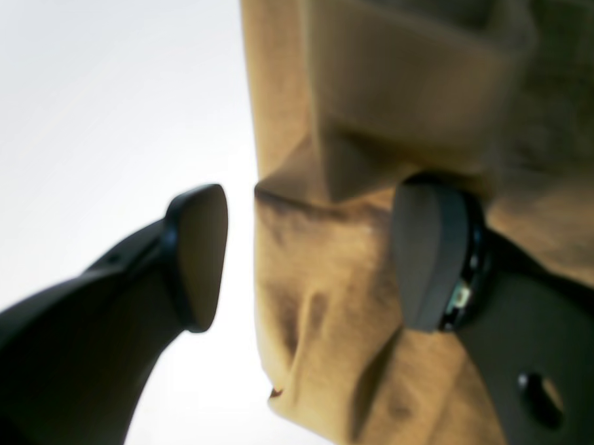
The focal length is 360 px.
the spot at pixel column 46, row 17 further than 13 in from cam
No.

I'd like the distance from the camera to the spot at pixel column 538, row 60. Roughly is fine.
Its depth is about 4 in.

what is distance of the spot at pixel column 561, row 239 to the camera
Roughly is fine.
4 in from the camera.

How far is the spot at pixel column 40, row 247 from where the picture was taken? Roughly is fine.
Estimated at 10 in.

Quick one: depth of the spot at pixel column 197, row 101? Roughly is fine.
Its depth is about 7 in.

